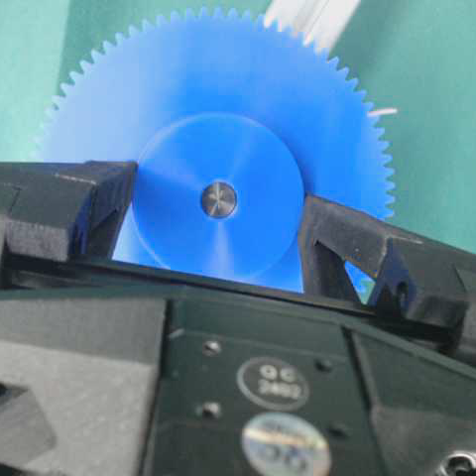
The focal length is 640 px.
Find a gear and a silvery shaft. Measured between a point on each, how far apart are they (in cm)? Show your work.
Gear: at (215, 149), depth: about 19.3 cm
Silvery shaft: at (219, 201), depth: about 19.6 cm
Gap across the image: about 1.6 cm
Depth gap = 19.6 - 19.3 = 0.3 cm
Distance = sqrt(gap across the image^2 + depth gap^2) = sqrt(1.6^2 + 0.3^2) = 1.6 cm
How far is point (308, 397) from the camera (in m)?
0.089
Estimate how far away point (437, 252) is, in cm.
14.2
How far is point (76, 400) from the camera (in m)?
0.090
